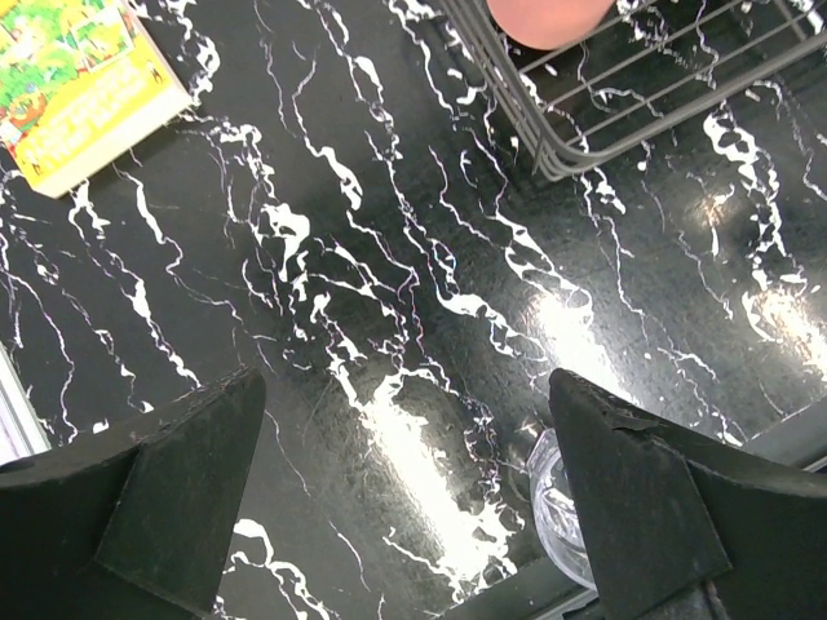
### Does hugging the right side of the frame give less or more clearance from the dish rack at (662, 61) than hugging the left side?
Less

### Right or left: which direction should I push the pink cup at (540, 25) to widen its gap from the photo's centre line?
Right

